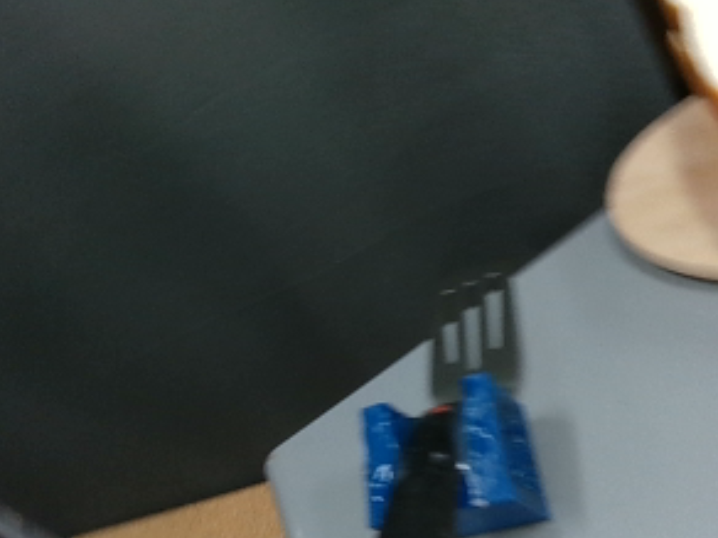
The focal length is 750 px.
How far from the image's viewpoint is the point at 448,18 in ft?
1.350

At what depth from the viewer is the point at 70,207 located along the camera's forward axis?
0.500m

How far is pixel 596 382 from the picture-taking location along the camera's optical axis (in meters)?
0.280

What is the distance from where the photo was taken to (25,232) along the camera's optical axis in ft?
1.688

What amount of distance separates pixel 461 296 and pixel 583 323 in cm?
6.6

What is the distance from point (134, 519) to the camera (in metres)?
0.750

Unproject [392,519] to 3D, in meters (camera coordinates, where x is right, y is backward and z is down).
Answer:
(0.010, -0.216, 0.072)

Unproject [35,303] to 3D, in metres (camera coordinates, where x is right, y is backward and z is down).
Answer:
(-0.236, -0.559, 0.025)

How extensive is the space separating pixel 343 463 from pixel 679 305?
5.87 inches

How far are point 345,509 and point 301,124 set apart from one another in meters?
0.242

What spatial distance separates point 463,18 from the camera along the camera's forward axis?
411mm

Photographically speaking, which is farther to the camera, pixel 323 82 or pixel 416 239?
pixel 416 239

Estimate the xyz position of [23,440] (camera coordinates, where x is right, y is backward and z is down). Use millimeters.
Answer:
(-293, -670, 150)

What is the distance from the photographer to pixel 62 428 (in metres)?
0.657

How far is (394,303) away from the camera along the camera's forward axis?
0.549 m

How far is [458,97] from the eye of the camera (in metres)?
0.442

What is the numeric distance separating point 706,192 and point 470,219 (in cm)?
21.6

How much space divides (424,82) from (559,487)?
25.7 centimetres

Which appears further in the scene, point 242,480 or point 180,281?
point 242,480

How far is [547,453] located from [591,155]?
247 mm

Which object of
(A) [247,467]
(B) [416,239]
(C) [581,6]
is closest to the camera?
(C) [581,6]

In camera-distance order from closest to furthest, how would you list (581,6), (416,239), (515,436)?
(515,436)
(581,6)
(416,239)

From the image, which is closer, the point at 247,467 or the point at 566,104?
the point at 566,104
